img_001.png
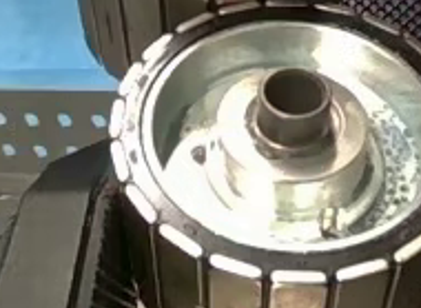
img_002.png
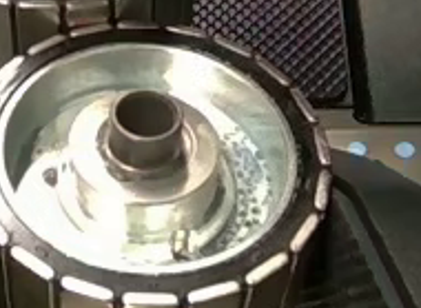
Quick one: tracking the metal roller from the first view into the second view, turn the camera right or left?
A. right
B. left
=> B
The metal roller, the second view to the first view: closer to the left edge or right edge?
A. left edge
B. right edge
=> B
